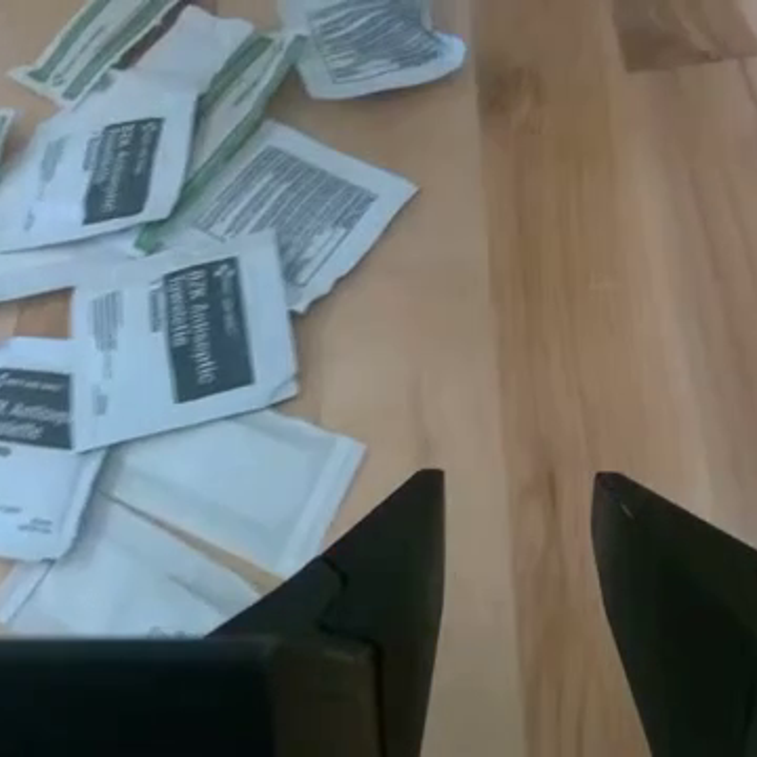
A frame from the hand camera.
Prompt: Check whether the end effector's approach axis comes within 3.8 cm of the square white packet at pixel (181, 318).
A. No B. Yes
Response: A. No

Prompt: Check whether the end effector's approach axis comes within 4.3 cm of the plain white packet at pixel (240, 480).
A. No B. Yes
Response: A. No

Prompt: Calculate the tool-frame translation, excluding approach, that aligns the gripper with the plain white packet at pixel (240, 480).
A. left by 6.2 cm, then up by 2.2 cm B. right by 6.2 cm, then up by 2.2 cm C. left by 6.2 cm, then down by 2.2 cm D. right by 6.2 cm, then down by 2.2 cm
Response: C. left by 6.2 cm, then down by 2.2 cm

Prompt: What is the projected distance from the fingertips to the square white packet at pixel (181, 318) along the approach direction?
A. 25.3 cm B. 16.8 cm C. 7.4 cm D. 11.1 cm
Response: C. 7.4 cm

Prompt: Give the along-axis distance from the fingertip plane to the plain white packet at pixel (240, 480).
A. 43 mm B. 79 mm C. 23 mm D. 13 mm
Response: A. 43 mm

